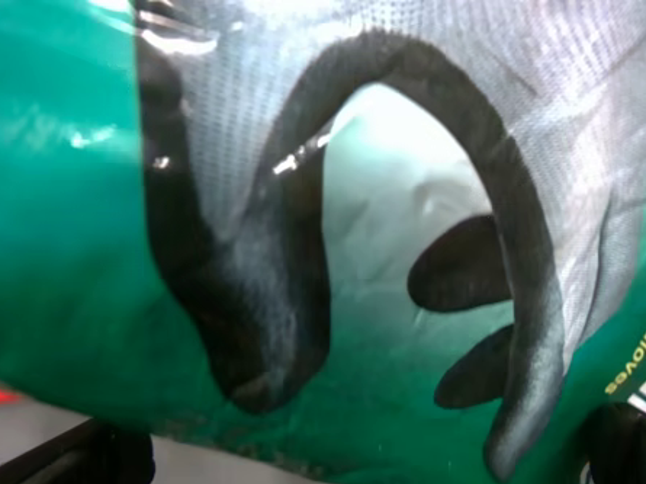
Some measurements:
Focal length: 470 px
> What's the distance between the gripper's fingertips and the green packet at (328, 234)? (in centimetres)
about 5.4 centimetres
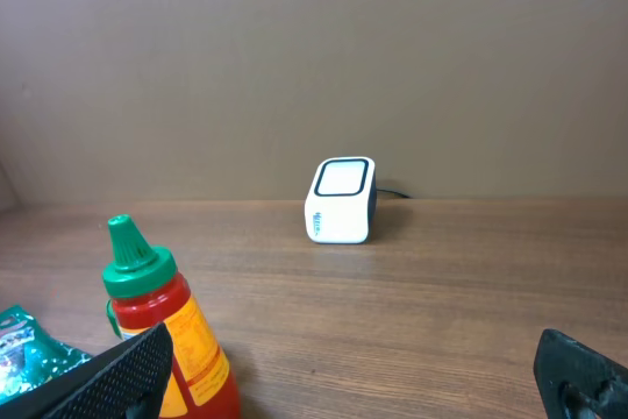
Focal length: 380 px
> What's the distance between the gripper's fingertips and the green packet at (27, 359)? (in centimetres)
about 41.8 centimetres
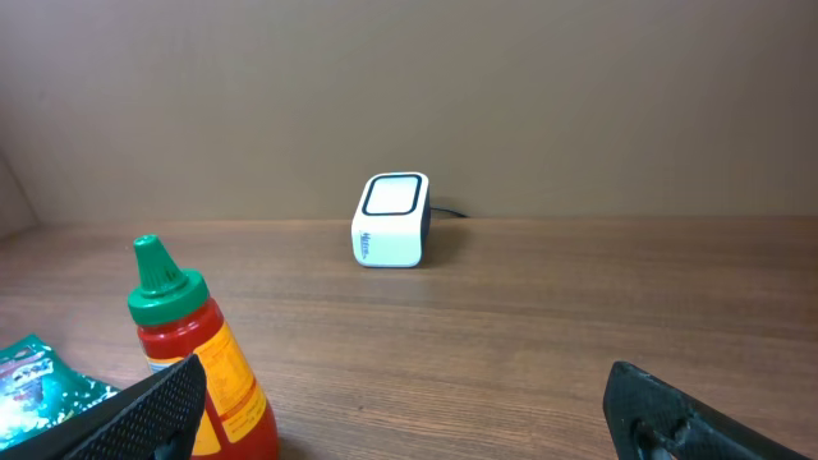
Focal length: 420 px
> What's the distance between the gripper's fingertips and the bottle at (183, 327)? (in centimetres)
about 17.2 centimetres
